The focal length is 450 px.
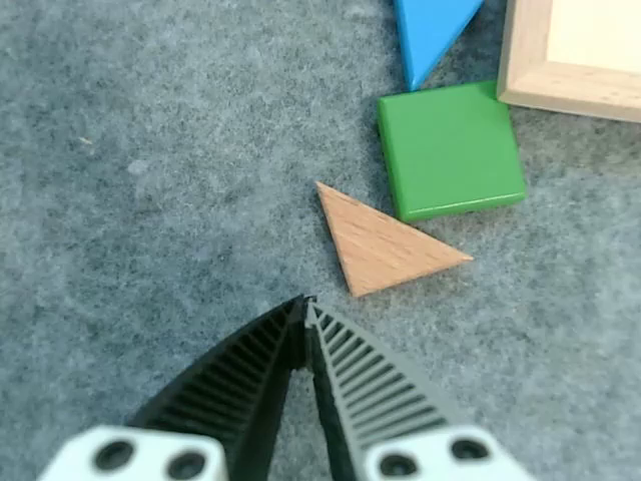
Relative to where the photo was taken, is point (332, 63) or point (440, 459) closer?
point (440, 459)

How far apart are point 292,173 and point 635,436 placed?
12.3 centimetres

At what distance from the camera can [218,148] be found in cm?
13.9

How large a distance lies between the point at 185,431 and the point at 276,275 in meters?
0.062

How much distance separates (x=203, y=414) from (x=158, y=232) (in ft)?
0.231

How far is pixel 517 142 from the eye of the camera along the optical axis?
13.4cm

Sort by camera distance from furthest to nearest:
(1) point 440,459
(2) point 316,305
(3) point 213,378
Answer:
(2) point 316,305
(3) point 213,378
(1) point 440,459

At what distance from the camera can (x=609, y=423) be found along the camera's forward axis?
0.127 metres

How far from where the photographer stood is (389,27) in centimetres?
13.8

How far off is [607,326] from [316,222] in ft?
0.289

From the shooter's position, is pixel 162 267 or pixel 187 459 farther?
pixel 162 267

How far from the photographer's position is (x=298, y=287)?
0.443 ft

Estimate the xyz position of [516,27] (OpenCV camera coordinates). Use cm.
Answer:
(5.5, -6.0, 12.7)

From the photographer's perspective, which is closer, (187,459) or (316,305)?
(187,459)

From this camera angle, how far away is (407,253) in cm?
12.5

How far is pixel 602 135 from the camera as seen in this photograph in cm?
13.3

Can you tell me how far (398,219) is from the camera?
0.431ft

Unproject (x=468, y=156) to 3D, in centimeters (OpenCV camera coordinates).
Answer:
(4.1, -2.3, 12.6)

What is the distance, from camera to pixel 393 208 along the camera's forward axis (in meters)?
0.135

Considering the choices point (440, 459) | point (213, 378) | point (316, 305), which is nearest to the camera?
point (440, 459)

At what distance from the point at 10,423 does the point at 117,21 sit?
129 millimetres

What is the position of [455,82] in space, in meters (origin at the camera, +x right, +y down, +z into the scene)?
(0.041, -0.048, 0.137)

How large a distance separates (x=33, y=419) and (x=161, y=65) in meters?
0.115
